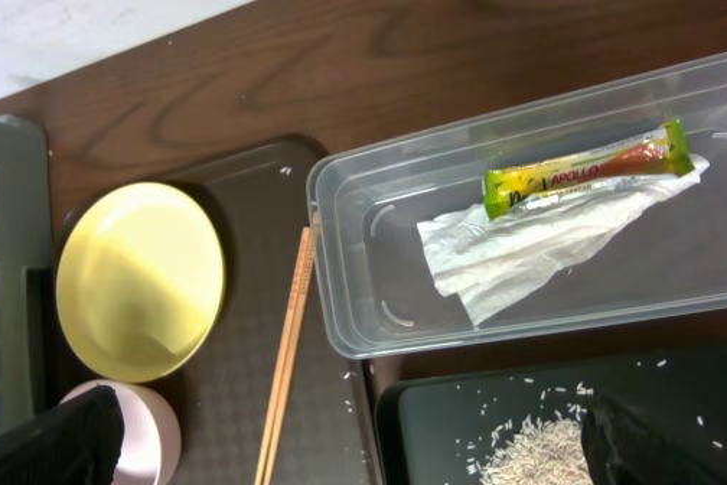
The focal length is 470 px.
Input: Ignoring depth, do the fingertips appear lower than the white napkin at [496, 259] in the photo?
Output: yes
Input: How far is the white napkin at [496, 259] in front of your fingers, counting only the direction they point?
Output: 244mm
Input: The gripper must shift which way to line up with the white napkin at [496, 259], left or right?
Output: right
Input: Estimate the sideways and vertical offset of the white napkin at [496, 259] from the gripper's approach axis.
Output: right by 110mm and down by 73mm
